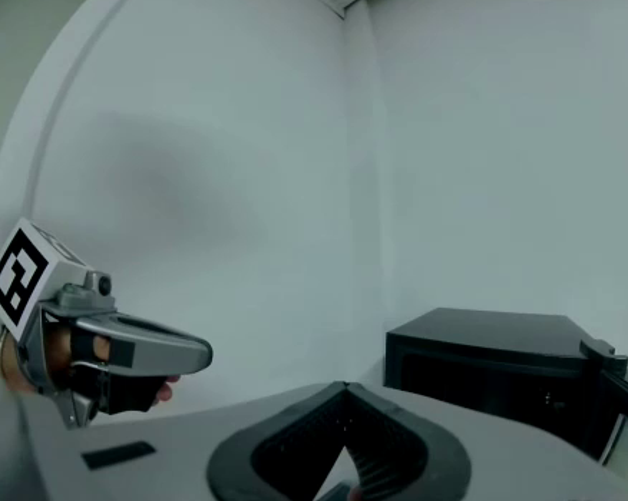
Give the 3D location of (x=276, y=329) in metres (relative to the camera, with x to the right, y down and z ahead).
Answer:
(-0.114, 0.227, 0.602)

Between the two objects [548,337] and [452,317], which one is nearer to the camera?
[548,337]

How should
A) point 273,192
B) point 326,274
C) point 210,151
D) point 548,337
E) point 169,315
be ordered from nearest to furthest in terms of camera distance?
point 548,337, point 169,315, point 210,151, point 273,192, point 326,274

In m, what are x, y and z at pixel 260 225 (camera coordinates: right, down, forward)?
(-0.148, -0.070, 0.602)

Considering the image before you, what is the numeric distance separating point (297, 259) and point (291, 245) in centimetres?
4.8

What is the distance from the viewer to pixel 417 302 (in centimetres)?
65.3

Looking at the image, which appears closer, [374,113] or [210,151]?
[210,151]

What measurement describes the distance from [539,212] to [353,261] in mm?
621

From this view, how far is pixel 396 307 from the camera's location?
28.04 inches

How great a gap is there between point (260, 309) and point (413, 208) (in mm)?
586

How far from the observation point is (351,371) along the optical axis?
2.508 ft

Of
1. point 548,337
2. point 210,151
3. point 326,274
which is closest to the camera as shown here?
point 548,337

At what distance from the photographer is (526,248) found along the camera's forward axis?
0.415 m

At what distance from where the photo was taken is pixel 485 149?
1.674ft

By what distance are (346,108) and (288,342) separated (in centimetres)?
97.3

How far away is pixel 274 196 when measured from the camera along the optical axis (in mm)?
638

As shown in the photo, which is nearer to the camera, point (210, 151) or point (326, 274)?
point (210, 151)

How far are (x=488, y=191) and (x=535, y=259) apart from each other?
23.9cm

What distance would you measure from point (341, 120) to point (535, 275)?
89.6 cm

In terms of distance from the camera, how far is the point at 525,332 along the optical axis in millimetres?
265

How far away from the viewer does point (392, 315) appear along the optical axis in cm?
71.7

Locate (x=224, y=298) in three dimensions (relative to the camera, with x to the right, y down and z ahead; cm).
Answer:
(-22.4, 11.4, 51.9)

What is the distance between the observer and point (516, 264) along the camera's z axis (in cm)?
43.3
